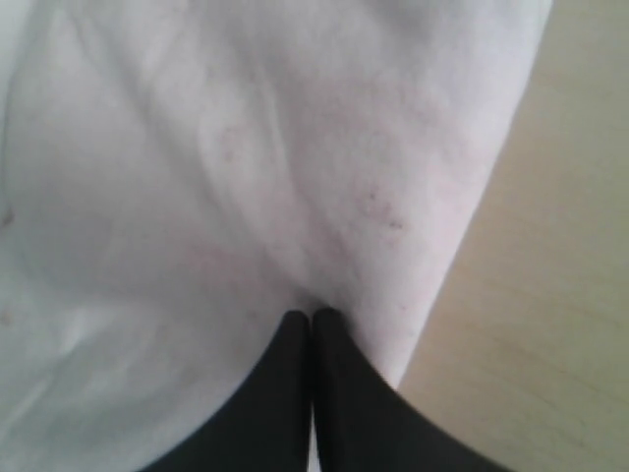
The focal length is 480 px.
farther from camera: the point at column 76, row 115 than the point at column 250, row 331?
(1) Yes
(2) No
(1) Yes
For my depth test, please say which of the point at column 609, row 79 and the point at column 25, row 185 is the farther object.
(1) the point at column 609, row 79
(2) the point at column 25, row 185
(2) the point at column 25, row 185
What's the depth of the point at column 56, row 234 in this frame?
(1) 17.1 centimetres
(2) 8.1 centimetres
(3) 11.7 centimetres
(1) 17.1 centimetres
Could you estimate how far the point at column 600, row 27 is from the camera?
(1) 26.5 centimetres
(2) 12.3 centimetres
(2) 12.3 centimetres
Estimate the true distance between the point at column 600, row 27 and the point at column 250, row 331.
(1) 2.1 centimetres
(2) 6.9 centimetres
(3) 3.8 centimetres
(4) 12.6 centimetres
(4) 12.6 centimetres
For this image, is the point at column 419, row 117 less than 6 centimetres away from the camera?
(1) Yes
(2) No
(2) No
